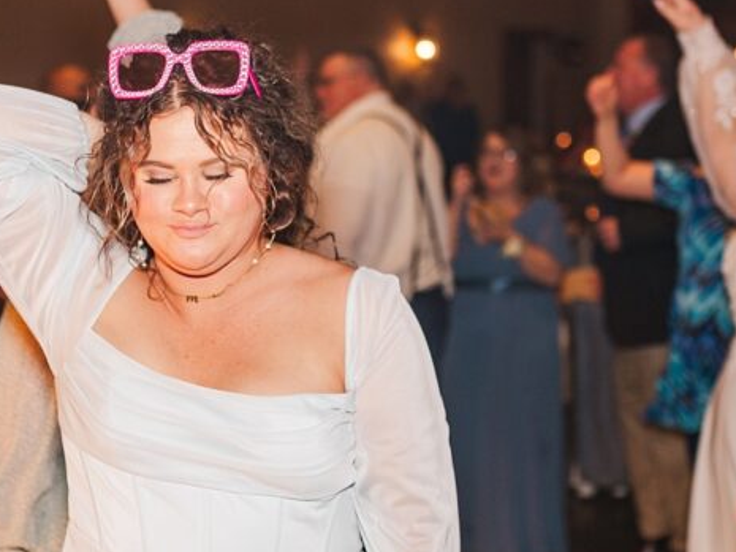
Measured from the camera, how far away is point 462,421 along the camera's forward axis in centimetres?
447

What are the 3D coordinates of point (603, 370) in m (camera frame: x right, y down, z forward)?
(0.85, 0.34, 5.12)

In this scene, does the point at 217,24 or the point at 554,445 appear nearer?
the point at 217,24

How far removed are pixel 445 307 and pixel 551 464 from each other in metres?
0.59

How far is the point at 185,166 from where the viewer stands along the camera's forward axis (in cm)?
150

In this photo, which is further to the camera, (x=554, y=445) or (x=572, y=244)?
(x=572, y=244)

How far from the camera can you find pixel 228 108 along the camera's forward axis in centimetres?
151

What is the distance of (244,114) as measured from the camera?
1.52 m

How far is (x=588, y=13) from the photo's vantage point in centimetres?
1422

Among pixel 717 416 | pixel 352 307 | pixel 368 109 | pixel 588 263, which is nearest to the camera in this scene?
pixel 352 307

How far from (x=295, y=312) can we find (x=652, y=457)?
10.0ft

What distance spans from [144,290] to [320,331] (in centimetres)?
22

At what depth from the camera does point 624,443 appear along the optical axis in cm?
507

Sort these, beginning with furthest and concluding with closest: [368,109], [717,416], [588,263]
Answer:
[588,263]
[368,109]
[717,416]

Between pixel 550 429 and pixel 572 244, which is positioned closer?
pixel 550 429

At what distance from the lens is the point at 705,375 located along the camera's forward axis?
376cm

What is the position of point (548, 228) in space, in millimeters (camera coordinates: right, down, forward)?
(584, -154, 4589)

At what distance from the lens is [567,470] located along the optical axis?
5.34m

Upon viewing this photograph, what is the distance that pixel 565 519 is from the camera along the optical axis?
4.88 m

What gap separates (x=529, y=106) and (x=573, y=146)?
5.41 metres

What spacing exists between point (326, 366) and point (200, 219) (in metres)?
0.20

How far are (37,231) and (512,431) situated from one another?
295 centimetres

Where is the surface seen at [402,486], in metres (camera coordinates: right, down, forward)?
(0.04, 0.22, 1.51)
